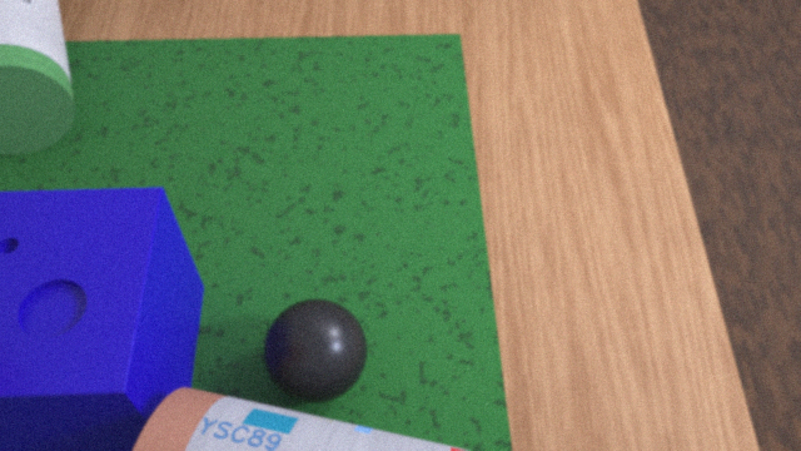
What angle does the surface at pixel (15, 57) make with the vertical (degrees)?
Roughly 63 degrees
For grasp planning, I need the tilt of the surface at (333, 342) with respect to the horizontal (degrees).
Roughly 30 degrees
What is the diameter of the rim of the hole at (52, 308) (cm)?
Roughly 2.1 centimeters
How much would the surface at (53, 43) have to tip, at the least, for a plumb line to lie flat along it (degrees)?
Roughly 21 degrees
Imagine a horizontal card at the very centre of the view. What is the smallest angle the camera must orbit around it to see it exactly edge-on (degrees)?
Roughly 55 degrees
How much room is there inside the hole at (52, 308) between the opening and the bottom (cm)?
Roughly 0.3 centimeters
